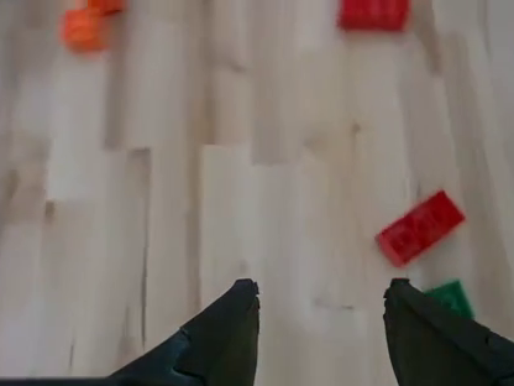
width of the red block at (421, 228)? Answer in mm. Use a full sentence.
A grasp on the red block at (421, 228) requires a jaw opening of about 30 millimetres.
Which is the more distant of the orange brick at (83, 24) and the small green block at (449, 295)? Use a full sentence.
In terms of distance to the camera, between the orange brick at (83, 24) and the small green block at (449, 295) the larger belongs to the orange brick.
What depth would a depth sensor at the camera report for the red block at (421, 228)? Answer in mm. Use a full sentence.
The camera sees the red block at (421, 228) at a depth of 311 millimetres.
What would the red block at (421, 228) measure tip to tip? Answer in mm. Use a full sentence.
Lengthwise, the red block at (421, 228) comes in at around 68 millimetres.
